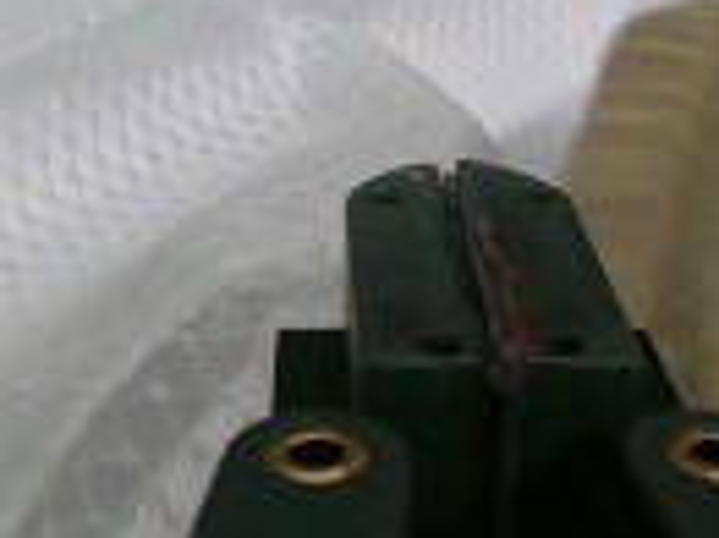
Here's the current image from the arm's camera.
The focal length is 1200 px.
Given pixel (518, 8) and pixel (469, 441), the farther one from the lens is pixel (518, 8).
The camera depth at pixel (315, 376) is 3.7 inches.
Seen from the camera, pixel (85, 123) lies at a depth of 10.3 inches.
Measured from the camera, pixel (139, 447) is 8.5 inches away.
